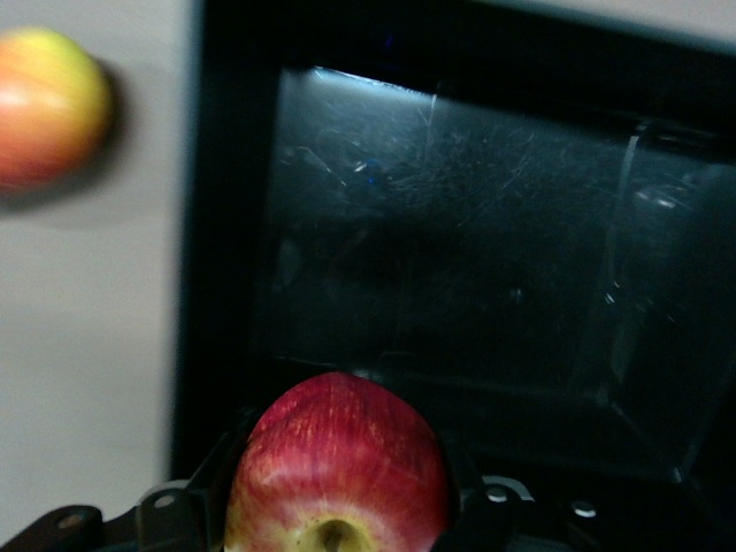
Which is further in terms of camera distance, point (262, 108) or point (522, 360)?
point (522, 360)

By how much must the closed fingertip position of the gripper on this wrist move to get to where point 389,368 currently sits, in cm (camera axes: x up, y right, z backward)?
(0.9, 2.1, -10.9)

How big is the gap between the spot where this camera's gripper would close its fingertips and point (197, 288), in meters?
0.088

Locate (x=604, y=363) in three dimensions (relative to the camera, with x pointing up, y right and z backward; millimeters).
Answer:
(-52, 145, -276)

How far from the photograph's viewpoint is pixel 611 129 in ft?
0.769

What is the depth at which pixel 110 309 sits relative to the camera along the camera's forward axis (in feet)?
0.879

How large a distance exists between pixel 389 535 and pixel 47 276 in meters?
0.249

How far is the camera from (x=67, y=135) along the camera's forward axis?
20.0 centimetres

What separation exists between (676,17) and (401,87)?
142 millimetres

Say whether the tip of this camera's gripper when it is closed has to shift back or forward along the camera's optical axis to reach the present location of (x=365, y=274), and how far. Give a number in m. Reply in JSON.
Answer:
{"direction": "forward", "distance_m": 0.094}

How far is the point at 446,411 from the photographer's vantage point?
0.280 m

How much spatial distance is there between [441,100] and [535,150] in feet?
0.188

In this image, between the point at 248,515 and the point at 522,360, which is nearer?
the point at 248,515

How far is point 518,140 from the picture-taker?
9.32 inches

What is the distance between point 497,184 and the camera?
24.4cm

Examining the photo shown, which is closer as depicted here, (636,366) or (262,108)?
(262,108)

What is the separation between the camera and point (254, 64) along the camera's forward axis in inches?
7.62

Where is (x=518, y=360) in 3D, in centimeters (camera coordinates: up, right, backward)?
(-4.9, 9.0, -27.3)

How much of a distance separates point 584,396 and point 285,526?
22.3cm

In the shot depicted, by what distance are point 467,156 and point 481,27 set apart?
0.262ft

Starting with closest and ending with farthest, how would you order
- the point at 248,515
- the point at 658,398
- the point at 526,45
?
the point at 248,515 < the point at 526,45 < the point at 658,398

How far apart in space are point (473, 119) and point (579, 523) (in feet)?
0.638

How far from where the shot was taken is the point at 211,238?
0.612ft

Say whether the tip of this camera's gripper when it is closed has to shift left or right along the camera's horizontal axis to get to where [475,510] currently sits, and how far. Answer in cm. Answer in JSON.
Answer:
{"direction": "right", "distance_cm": 3.5}

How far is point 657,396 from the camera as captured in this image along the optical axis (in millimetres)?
278

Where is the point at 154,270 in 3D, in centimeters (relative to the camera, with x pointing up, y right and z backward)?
(0.6, -12.7, -26.0)

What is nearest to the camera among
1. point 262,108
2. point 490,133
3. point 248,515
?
point 248,515
